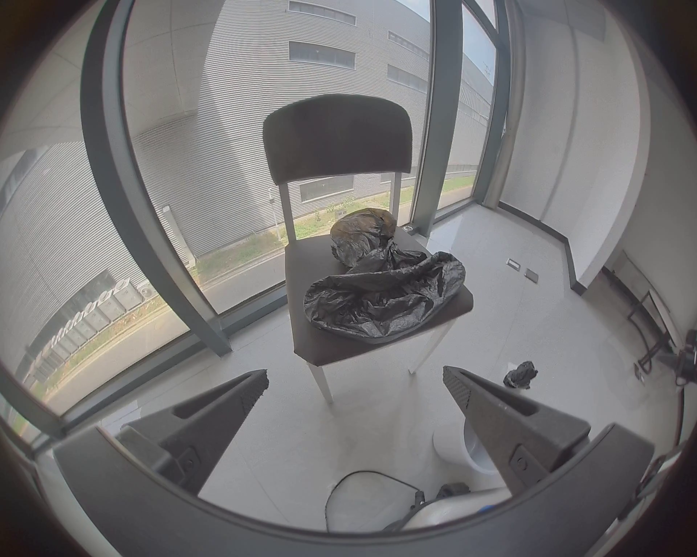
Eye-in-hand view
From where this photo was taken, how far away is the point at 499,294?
950 mm
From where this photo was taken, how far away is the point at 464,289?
381 mm
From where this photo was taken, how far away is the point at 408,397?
596 mm
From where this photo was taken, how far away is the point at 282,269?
884 mm
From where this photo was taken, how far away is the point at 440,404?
565 mm
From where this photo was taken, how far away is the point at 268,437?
485 mm
